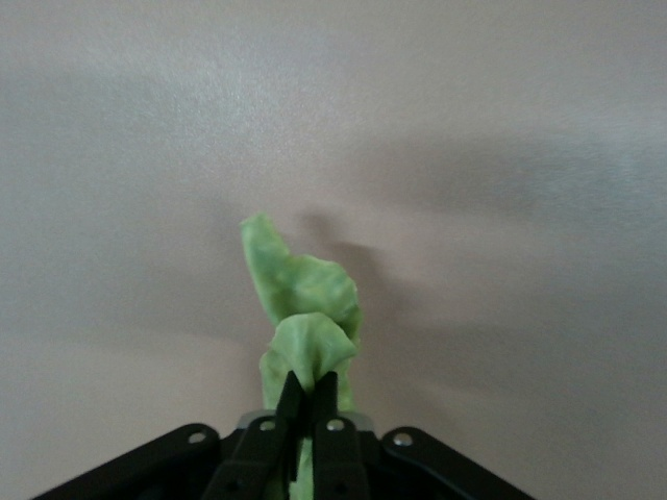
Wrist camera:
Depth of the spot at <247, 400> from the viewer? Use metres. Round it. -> 0.22 m
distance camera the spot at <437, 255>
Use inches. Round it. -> 8 in
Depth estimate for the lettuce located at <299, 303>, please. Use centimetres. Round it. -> 16 cm
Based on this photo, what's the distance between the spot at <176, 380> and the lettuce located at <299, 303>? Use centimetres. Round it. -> 11 cm
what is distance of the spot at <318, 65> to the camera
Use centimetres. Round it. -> 18 cm
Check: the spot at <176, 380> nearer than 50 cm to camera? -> Yes
